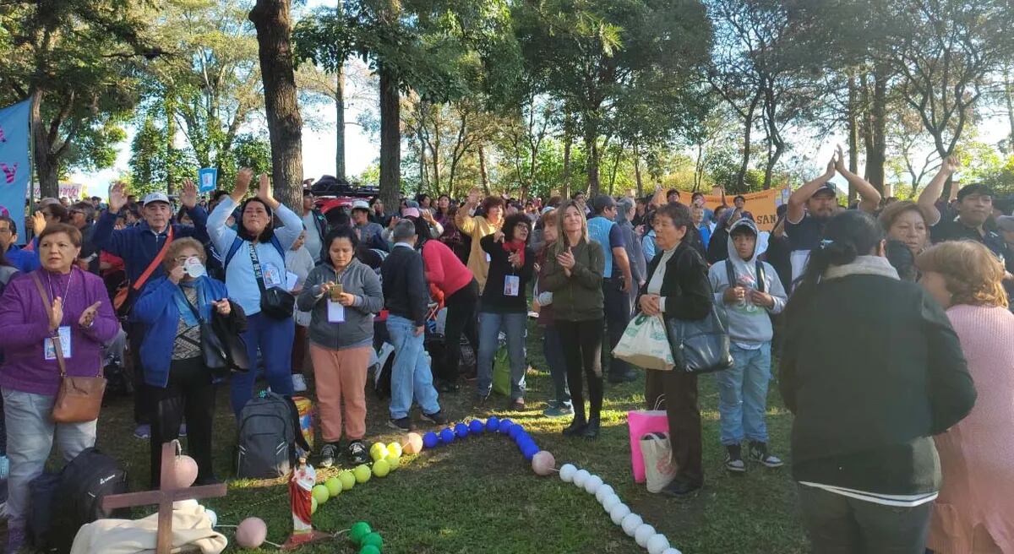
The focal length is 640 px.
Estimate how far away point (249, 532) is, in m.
3.504
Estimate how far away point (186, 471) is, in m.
3.395
